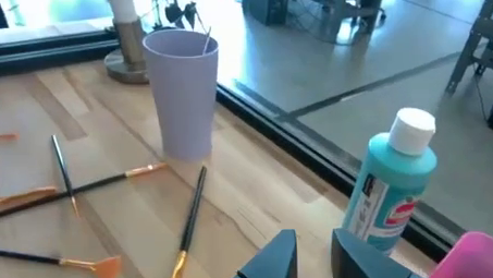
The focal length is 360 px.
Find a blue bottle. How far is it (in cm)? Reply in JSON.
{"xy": [399, 162], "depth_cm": 24.1}
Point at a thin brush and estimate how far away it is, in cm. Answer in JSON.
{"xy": [176, 277], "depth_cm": 30.0}
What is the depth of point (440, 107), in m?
2.558
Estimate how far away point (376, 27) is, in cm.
376.1
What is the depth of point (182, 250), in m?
0.321
